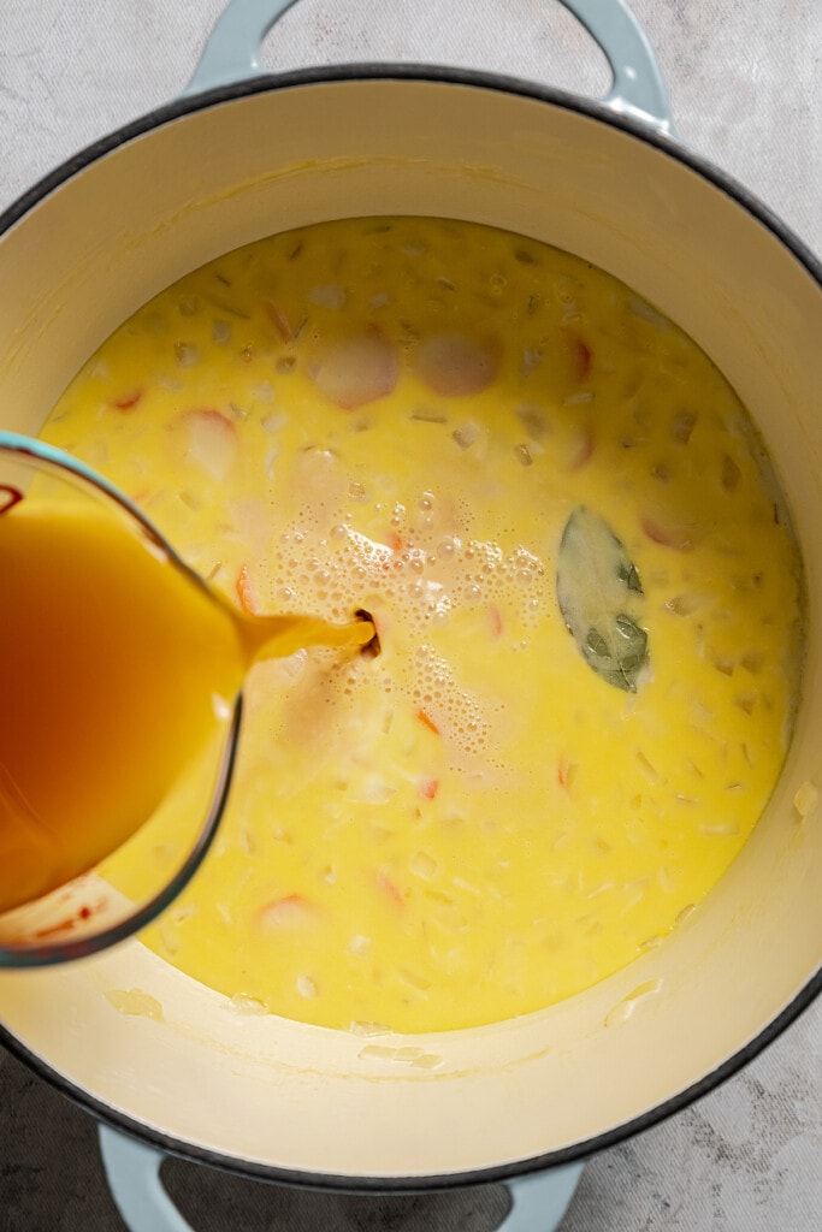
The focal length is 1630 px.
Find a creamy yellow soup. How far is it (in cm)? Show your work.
Location: (482, 606)
Endpoints: (371, 218), (531, 1007)
Apparent size = sqrt((531 - 371)^2 + (1007 - 218)^2) = 805 px
Real size: about 23.1 cm
Distance from the camera = focal length * real size / apparent size = 1630 * 23.1 / 805 = 46.8 cm
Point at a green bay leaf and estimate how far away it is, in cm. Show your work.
Location: (602, 599)
Endpoints: (577, 505), (626, 689)
Apparent size = sqrt((626 - 577)^2 + (689 - 505)^2) = 190 px
Real size: about 5.5 cm
Distance from the camera = focal length * real size / apparent size = 1630 * 5.5 / 190 = 47.2 cm
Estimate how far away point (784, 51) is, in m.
0.48
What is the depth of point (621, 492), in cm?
46.9
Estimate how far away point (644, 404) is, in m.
0.47
